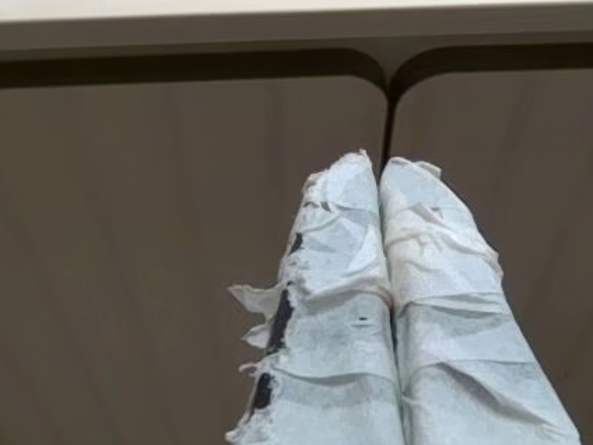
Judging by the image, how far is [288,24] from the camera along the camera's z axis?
35.8 centimetres

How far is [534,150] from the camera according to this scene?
43.1 centimetres

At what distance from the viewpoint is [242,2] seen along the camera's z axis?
35.5 cm

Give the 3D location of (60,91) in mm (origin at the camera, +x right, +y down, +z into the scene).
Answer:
(-98, -55, 381)

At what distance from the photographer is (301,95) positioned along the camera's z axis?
0.389m

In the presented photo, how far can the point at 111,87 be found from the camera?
14.92 inches

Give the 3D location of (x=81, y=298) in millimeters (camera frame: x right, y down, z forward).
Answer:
(-125, 44, 529)

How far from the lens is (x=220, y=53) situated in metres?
0.377

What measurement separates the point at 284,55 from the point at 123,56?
66 mm

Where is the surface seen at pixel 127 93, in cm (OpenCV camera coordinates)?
(-7.1, -5.4, 38.3)

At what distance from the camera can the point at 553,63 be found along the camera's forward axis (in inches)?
15.12

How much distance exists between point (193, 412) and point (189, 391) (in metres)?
0.042

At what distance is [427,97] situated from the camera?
39.5 centimetres

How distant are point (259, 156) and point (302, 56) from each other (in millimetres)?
60

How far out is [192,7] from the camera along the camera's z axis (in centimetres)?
35.3

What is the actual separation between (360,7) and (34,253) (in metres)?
0.234
